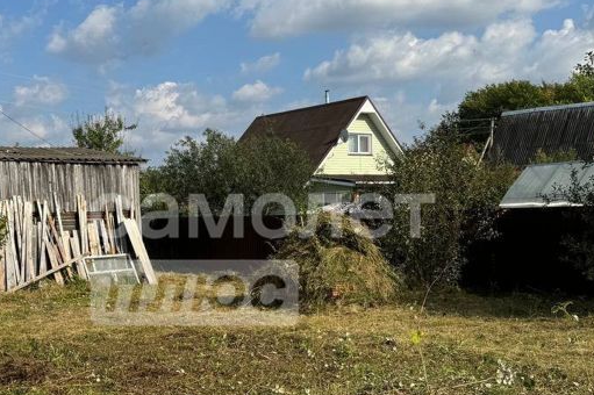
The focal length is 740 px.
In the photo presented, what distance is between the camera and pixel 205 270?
16.2 meters

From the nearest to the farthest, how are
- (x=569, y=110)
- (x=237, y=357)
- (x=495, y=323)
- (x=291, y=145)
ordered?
(x=237, y=357)
(x=495, y=323)
(x=291, y=145)
(x=569, y=110)

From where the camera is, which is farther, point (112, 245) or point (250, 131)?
point (250, 131)

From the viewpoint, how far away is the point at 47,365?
21.2 feet

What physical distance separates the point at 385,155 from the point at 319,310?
19.5 metres

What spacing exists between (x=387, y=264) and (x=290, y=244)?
1.57m

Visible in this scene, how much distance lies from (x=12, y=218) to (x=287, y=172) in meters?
8.15

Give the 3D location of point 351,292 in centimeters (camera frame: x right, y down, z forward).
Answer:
(78, 136, 1057)

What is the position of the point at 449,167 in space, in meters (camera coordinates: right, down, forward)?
(2.50, -0.47, 12.44)

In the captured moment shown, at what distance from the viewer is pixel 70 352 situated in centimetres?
711

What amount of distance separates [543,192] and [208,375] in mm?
8563

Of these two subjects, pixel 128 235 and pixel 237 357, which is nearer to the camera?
pixel 237 357

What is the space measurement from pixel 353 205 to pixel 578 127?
17831mm

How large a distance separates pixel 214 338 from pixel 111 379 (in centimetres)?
207

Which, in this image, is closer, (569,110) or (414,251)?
(414,251)

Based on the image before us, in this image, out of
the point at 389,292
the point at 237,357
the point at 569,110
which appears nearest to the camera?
the point at 237,357

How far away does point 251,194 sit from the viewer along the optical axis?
1860 cm

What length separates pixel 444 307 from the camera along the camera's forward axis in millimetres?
10751

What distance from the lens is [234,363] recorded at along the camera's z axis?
265 inches

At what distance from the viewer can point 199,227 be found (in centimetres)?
1782

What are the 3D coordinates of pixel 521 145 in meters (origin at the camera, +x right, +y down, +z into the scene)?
(9.07, -2.05, 30.85)

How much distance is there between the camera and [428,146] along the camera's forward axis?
13027mm

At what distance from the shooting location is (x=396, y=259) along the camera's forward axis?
1255 cm
